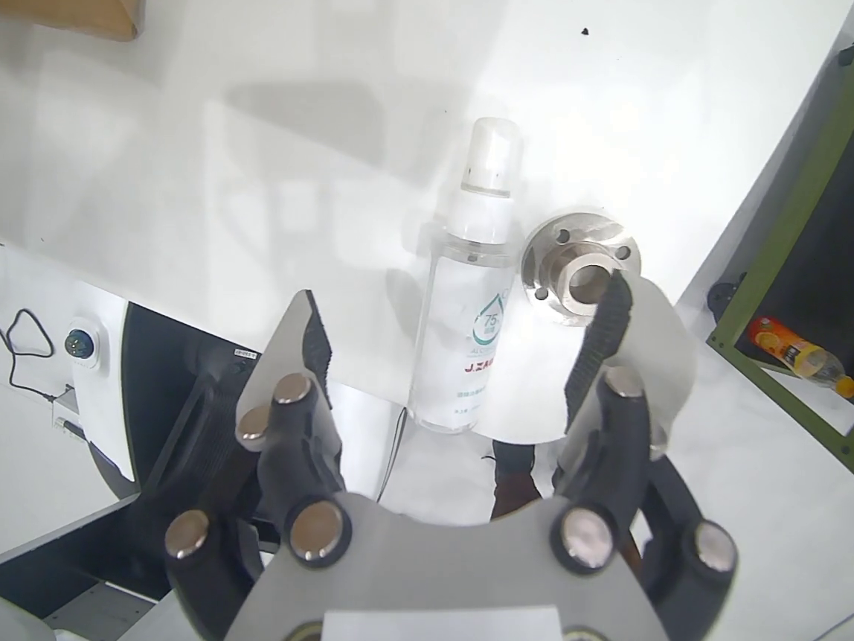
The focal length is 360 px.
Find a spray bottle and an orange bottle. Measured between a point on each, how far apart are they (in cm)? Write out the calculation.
Spray bottle: pixel (471, 271), depth ≈ 15.3 cm
Orange bottle: pixel (805, 359), depth ≈ 59.4 cm
Offset across the image ≈ 63.9 cm
Depth offset = 59.4 − 15.3 = 44.1 cm
Total distance = √(offset across the image² + depth offset²) = √(63.9² + 44.1²) = 77.6 cm
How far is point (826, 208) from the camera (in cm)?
59.9
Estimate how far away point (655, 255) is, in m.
0.171
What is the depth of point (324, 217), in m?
0.181
